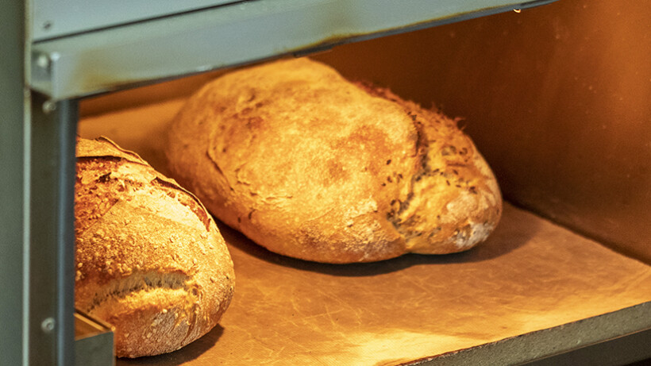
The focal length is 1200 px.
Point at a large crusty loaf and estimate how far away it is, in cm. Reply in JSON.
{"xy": [331, 165], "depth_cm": 103.6}
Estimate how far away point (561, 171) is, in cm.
115.8
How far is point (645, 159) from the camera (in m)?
1.076
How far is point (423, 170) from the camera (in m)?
1.067
